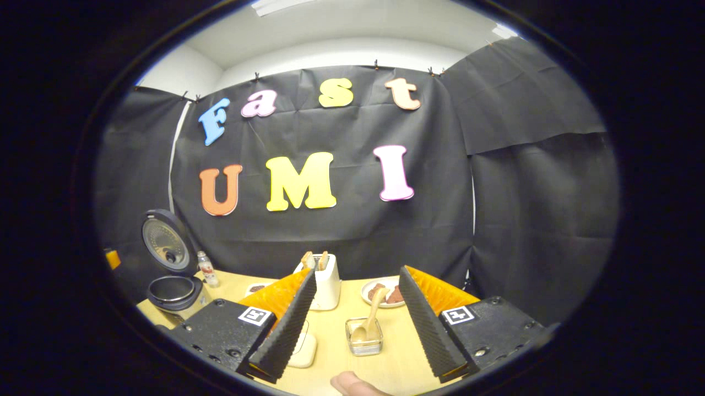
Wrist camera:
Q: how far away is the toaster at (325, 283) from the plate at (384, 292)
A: Around 20.0 centimeters.
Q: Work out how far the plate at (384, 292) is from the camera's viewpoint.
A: Depth: 38.1 centimeters.
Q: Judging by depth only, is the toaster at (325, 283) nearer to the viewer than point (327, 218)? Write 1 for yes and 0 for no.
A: 1
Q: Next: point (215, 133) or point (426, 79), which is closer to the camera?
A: Pretty sure it's point (215, 133).
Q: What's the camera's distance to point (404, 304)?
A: Maybe 48.6 centimeters.
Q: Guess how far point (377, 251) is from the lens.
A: I'd estimate 83.6 centimeters.
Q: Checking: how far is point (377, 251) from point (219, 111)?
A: Close to 138.7 centimeters.
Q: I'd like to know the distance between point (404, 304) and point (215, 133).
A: Around 135.8 centimeters, point to point.
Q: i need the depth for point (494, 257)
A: Its depth is about 65.3 centimeters.
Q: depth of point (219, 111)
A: Estimated at 74.9 centimeters.
